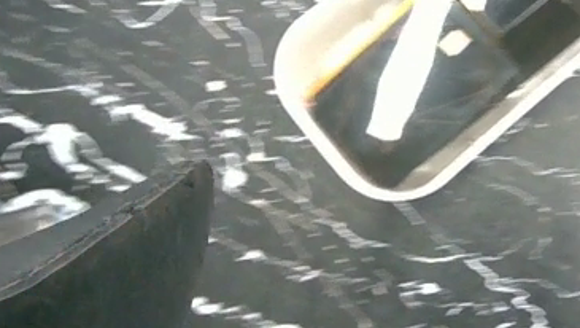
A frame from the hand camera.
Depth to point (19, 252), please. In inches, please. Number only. 4.1
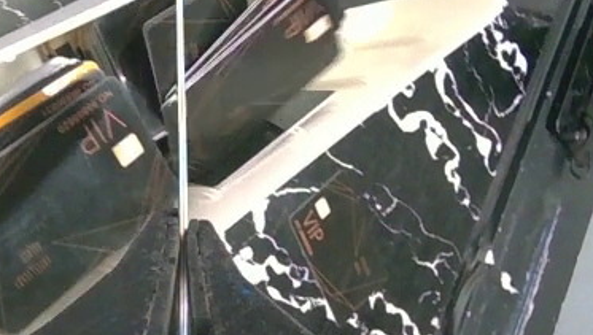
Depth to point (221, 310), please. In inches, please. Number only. 3.6
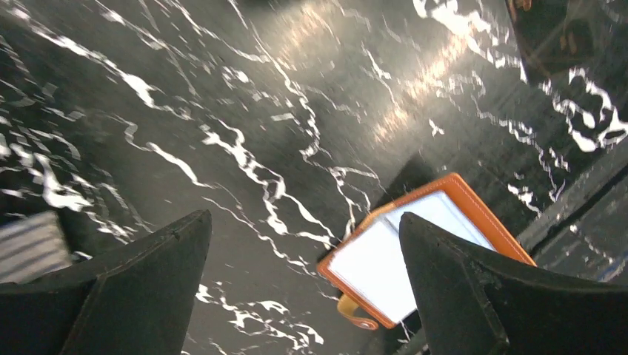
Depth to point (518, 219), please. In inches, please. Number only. 10.9
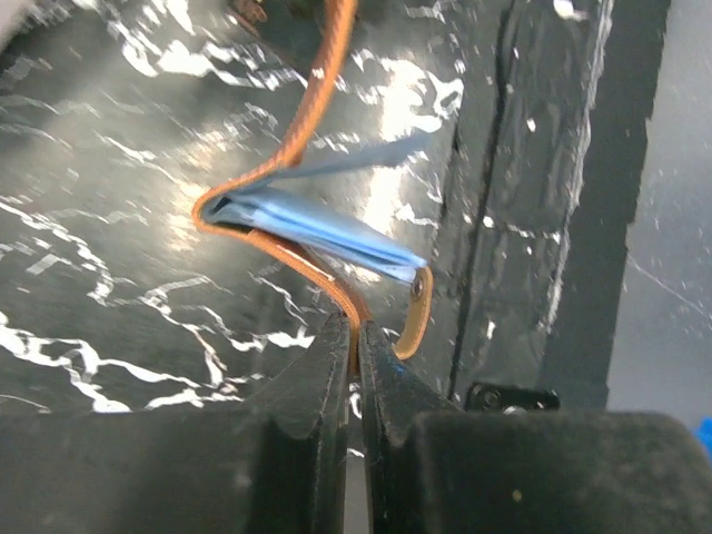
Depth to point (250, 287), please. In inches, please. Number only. 12.2
